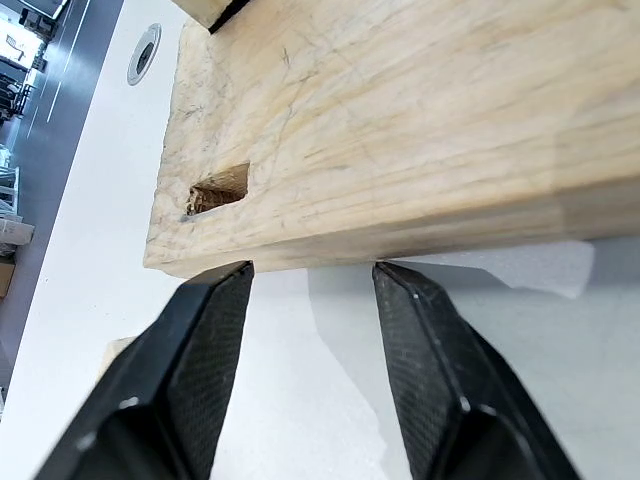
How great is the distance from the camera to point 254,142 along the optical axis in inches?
3.99

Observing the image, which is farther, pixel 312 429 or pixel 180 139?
pixel 180 139

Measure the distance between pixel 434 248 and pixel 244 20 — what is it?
0.12m

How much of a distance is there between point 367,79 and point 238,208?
0.05 m

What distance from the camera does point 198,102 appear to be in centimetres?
13.6

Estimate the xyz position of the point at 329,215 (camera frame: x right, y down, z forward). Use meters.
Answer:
(0.003, -0.010, 0.076)

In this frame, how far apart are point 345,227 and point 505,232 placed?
0.123ft

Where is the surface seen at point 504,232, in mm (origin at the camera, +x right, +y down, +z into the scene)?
(44, -5, 71)

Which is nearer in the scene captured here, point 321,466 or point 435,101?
point 435,101

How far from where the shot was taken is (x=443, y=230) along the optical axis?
2.80 inches

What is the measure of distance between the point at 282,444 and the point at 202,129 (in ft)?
0.42

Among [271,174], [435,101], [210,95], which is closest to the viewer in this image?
[435,101]

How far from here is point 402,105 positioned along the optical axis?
2.82 inches

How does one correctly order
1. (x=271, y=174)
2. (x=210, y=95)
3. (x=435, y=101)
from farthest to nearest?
(x=210, y=95)
(x=271, y=174)
(x=435, y=101)

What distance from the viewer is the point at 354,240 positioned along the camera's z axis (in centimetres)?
8.1

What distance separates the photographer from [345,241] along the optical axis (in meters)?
0.08

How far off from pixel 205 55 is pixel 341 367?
0.15 m

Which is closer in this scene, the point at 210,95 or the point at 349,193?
the point at 349,193

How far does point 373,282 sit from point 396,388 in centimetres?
3.2

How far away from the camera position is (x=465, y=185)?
60 millimetres

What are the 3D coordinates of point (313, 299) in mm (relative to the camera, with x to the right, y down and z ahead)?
(-2, 16, 111)

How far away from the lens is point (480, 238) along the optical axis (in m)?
0.07

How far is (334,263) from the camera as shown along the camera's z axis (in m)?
0.10
